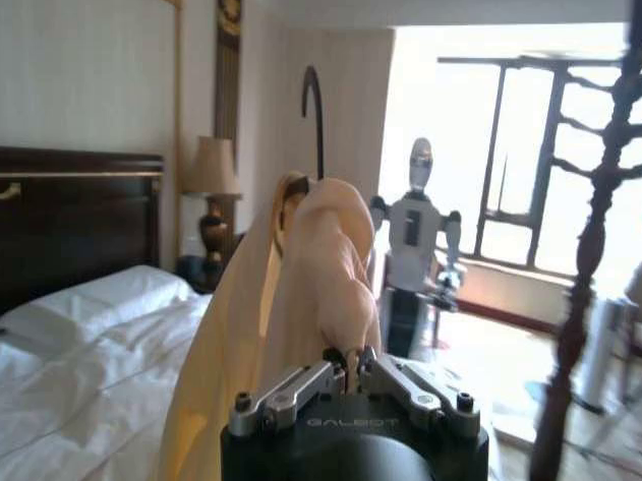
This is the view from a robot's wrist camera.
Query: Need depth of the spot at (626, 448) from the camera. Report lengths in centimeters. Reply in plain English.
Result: In camera coordinates, the spot at (626, 448) has a depth of 228.0 cm.
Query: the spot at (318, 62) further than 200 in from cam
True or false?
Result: false
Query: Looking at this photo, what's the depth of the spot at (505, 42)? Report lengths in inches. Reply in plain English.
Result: The estimated depth of the spot at (505, 42) from the camera is 126.1 in.
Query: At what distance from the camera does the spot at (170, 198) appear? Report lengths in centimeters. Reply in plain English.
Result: From where the picture was taken, the spot at (170, 198) is about 242.3 cm away.
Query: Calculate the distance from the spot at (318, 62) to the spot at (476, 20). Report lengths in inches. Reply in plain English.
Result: Straight-line distance, the spot at (318, 62) to the spot at (476, 20): 61.6 in.
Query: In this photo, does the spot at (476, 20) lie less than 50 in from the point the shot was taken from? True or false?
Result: false
